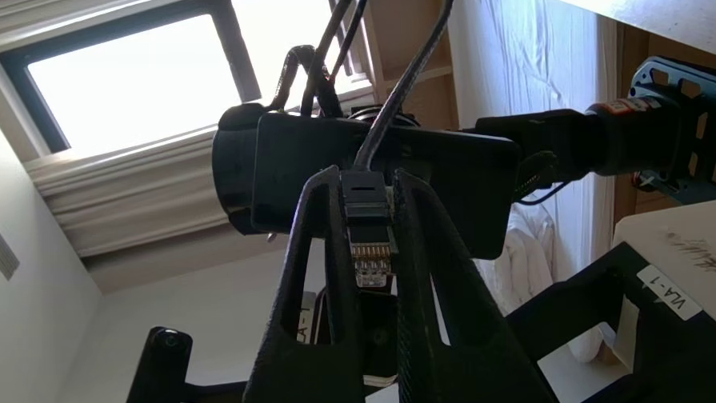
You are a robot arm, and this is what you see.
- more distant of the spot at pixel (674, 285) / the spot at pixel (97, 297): The spot at pixel (97, 297)
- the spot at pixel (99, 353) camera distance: 311 cm
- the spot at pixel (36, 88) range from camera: 298 cm
